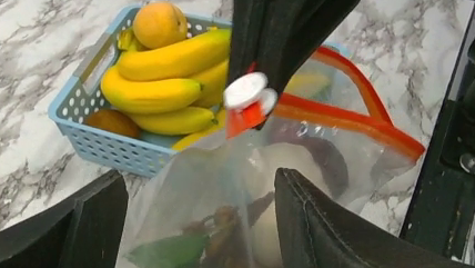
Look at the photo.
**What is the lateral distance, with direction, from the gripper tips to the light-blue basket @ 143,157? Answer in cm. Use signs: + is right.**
-7.1

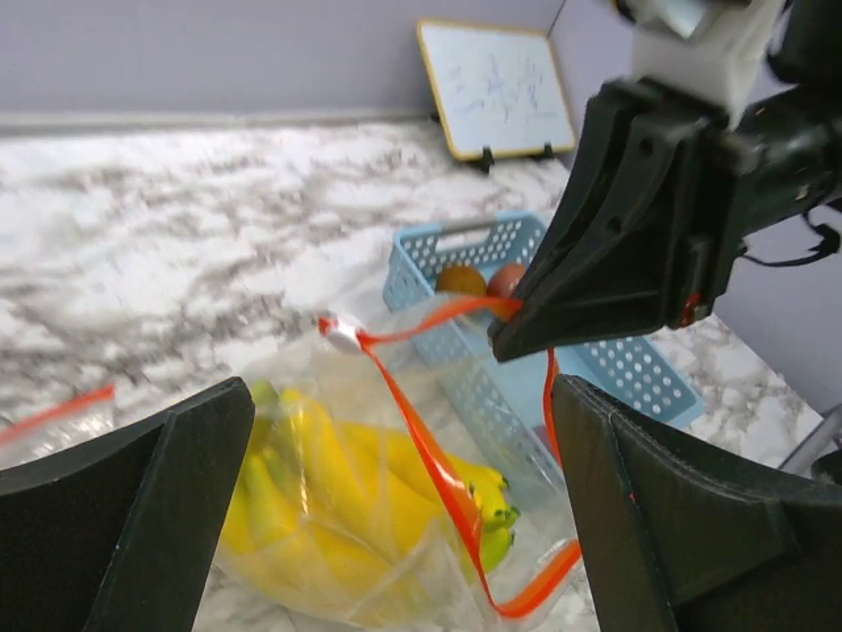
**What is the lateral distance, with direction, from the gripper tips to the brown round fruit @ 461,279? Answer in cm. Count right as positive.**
4.8

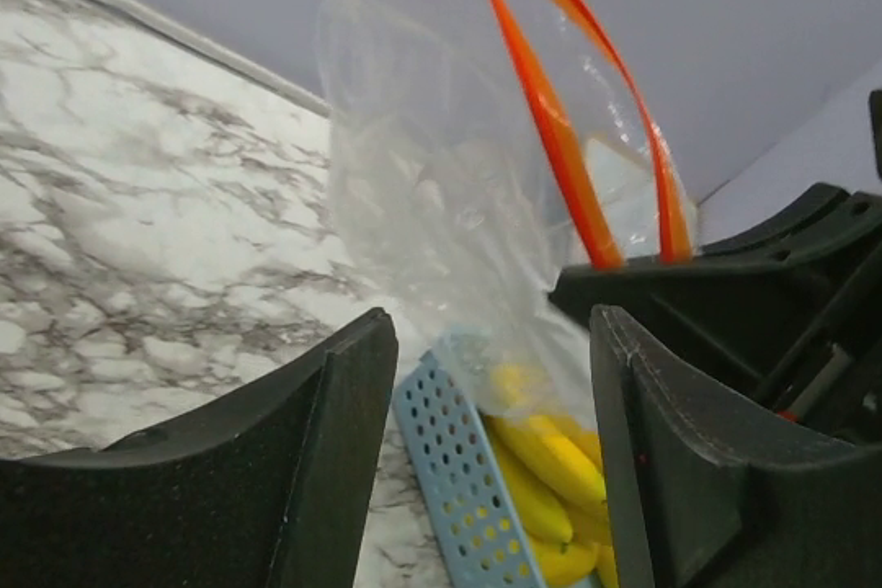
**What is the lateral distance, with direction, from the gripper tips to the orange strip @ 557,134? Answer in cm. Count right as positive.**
1.9

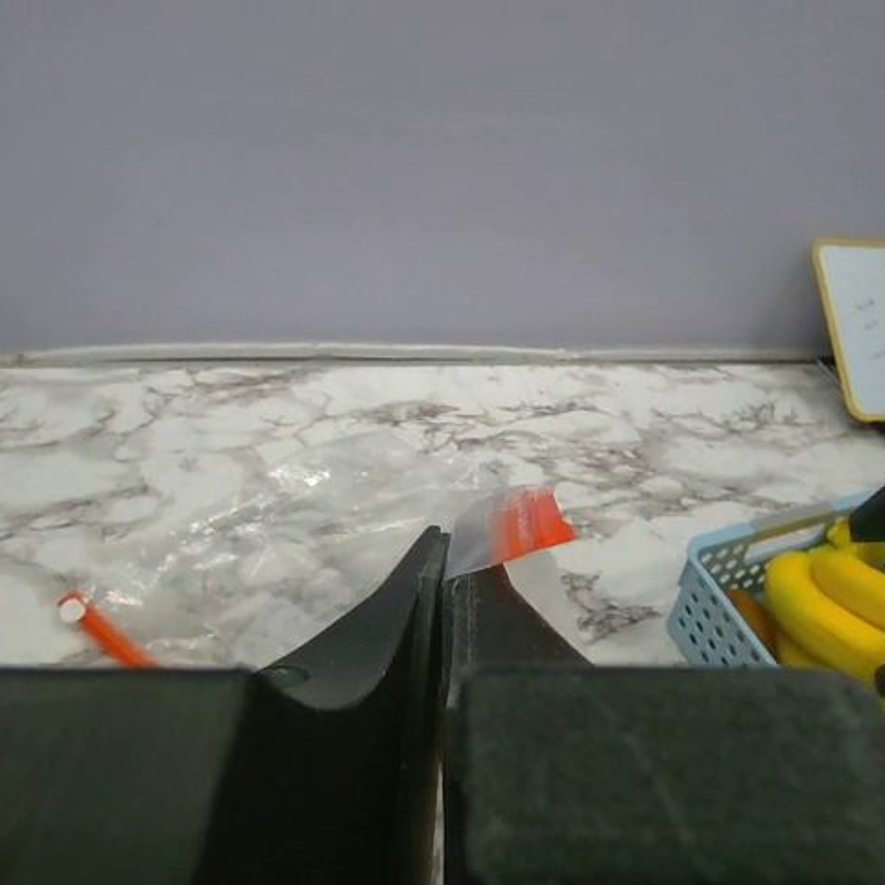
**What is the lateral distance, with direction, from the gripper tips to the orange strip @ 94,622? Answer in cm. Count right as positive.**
-24.7

